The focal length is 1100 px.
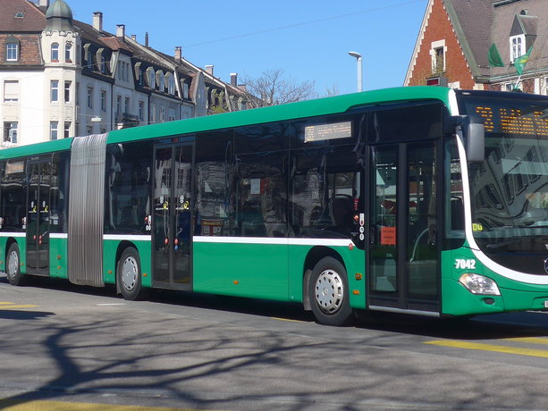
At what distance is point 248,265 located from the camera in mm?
16853

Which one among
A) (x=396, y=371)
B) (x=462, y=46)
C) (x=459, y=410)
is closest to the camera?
(x=459, y=410)

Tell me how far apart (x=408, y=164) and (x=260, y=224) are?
138 inches

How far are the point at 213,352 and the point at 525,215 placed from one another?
421cm

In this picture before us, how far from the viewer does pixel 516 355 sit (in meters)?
11.8

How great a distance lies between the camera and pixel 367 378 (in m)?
9.91

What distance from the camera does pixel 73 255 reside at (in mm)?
22589

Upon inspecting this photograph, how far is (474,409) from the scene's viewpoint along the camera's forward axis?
8.34m

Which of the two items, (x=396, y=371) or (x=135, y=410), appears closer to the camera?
(x=135, y=410)

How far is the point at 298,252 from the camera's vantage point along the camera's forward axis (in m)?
15.7

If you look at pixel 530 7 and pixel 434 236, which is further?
pixel 530 7

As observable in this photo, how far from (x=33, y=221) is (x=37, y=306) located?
6094 millimetres

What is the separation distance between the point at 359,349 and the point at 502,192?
8.91 feet

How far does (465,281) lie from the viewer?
12.9 metres

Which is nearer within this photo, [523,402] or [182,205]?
[523,402]

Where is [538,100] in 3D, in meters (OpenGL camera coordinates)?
(3.36, 1.33, -13.85)

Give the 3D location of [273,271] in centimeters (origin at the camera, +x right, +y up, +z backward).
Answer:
(-1, -96, -1626)

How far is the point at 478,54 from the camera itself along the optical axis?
68778mm

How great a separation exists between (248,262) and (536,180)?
5.12 m

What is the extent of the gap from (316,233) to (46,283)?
12.6 meters

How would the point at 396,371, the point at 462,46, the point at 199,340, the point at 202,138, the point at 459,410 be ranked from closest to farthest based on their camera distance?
the point at 459,410, the point at 396,371, the point at 199,340, the point at 202,138, the point at 462,46

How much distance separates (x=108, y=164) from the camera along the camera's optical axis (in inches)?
833

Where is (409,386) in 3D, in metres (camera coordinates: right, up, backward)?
(1.16, -1.54, -9.44)
